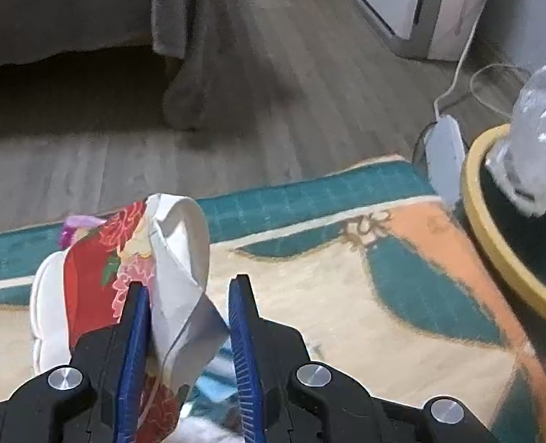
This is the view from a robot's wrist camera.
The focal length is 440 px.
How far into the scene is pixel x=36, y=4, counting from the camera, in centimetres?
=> 59.3 centimetres
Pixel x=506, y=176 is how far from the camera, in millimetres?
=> 167 millimetres
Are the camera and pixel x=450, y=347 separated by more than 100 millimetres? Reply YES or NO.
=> YES
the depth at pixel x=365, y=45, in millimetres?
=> 1077 millimetres
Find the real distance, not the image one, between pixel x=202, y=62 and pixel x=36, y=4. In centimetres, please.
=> 31.1 centimetres
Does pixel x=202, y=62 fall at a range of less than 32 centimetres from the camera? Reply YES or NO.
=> NO
